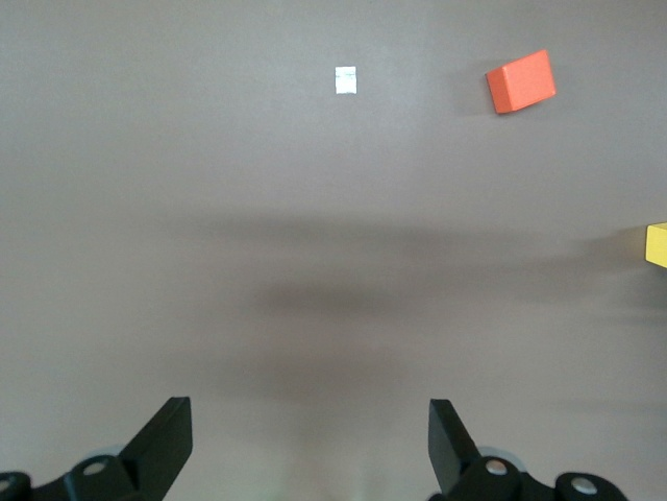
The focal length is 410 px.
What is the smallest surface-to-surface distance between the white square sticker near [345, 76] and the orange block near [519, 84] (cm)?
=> 15.1
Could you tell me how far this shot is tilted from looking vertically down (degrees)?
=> 15
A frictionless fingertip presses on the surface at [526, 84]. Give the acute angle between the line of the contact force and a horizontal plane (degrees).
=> 88
